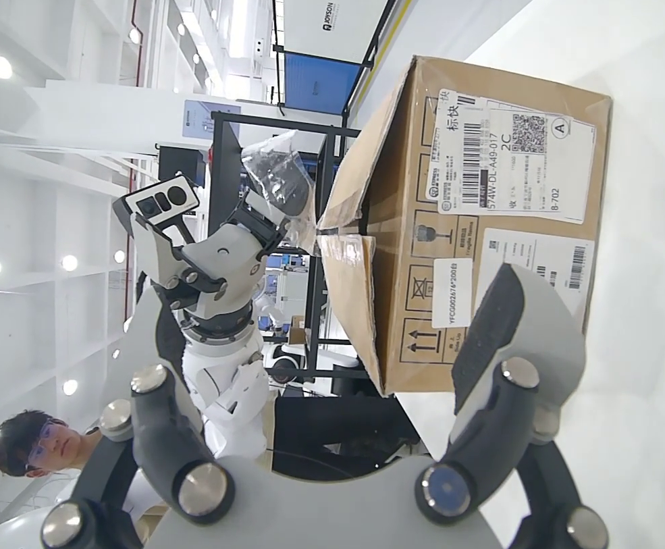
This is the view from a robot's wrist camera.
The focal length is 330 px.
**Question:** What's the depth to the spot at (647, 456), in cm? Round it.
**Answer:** About 20 cm.

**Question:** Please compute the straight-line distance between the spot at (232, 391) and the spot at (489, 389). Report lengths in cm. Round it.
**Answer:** Estimated: 34 cm.

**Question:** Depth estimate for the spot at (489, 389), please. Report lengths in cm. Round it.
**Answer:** Close to 7 cm.

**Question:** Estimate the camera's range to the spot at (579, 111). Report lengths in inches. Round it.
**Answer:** 9 in from the camera.

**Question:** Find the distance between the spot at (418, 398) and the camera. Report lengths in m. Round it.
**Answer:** I'd say 0.55 m.

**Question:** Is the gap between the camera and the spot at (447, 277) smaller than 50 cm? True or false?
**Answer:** True

